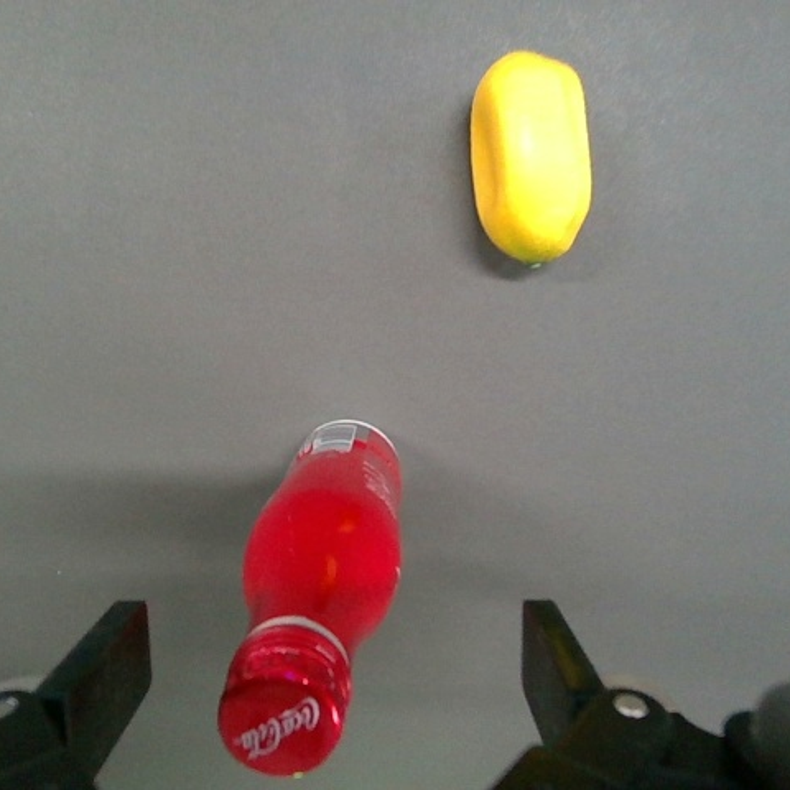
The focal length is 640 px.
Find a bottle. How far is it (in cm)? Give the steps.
Position in the image: (321, 558)
Endpoints: (244, 574), (381, 620)
Apparent size = sqrt((381 - 244)^2 + (620 - 574)^2) = 145 px
Real size ≈ 4.2 cm
Depth = focal length * real size / apparent size = 640 * 4.2 / 145 = 18.5 cm
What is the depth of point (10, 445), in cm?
31.9
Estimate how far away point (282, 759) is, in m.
0.132
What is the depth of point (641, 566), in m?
0.324
